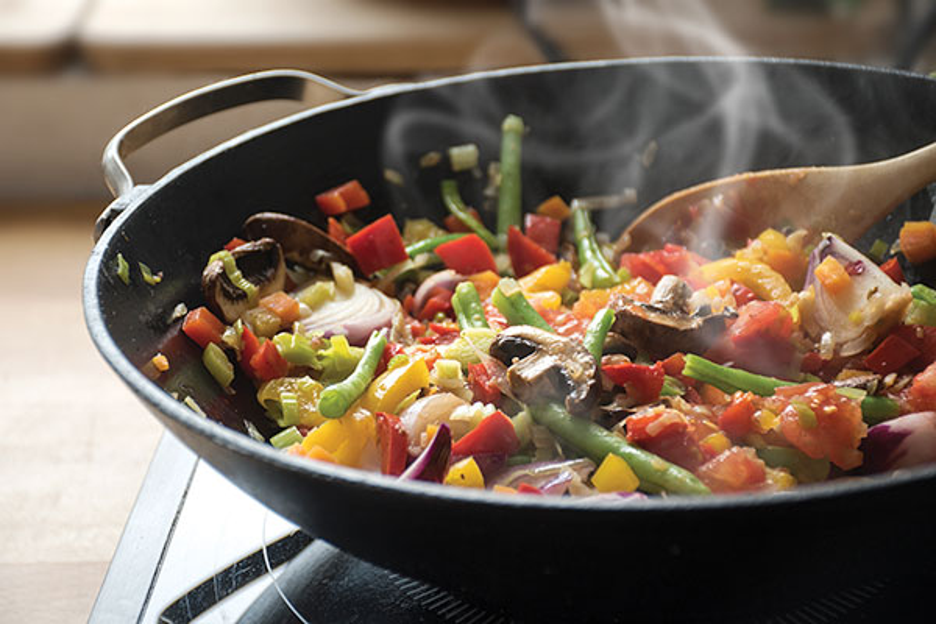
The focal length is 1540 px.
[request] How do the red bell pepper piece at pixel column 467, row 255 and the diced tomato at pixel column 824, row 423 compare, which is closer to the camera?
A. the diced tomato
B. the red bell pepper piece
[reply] A.
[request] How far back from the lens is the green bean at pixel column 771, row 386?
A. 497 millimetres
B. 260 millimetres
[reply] A.
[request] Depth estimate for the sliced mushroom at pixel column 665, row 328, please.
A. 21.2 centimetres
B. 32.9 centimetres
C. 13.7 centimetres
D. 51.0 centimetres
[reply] D.
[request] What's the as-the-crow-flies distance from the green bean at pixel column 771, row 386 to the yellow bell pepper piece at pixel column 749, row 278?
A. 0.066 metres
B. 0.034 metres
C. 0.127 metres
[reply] A.
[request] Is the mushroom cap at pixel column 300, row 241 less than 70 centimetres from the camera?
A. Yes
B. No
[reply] A.
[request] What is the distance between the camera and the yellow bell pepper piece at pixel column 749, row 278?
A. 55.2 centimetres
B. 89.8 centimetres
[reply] A.
